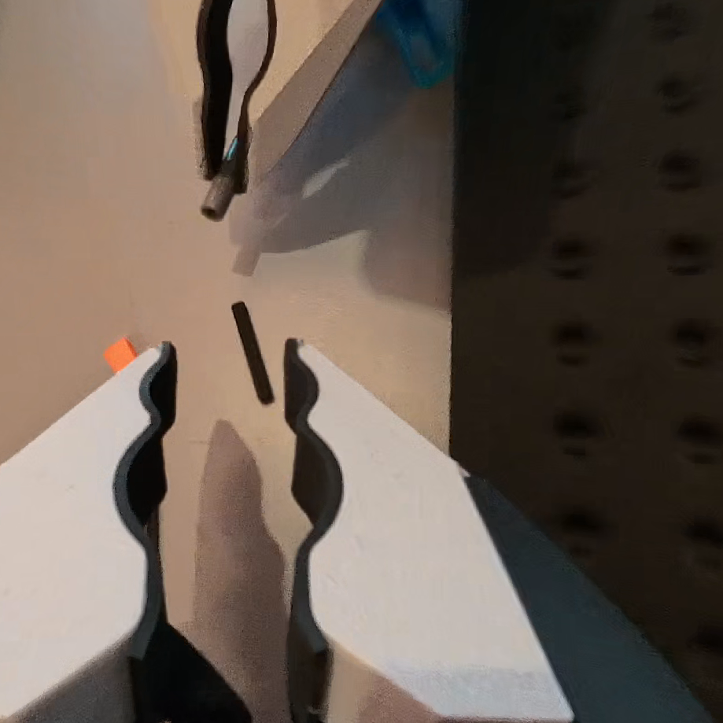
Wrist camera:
Question: the short black axle seen at x=252, y=352 further than 30 centimetres from cam
Answer: No.

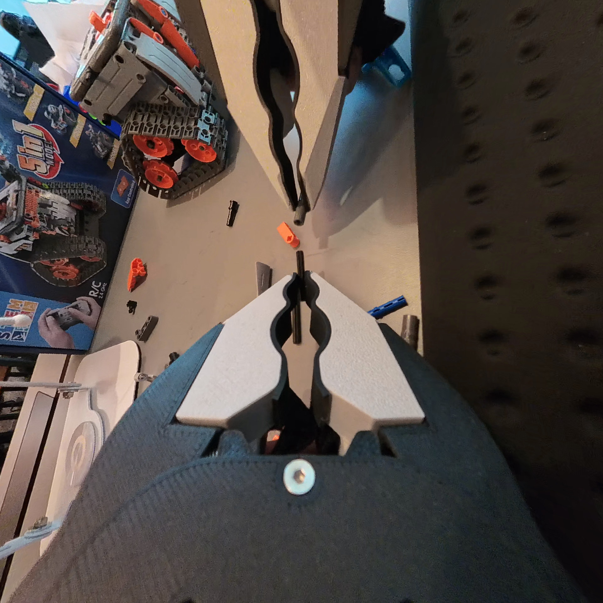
Question: the grey sleeve seen at x=299, y=218 further than 30 centimetres from cam
Answer: No.

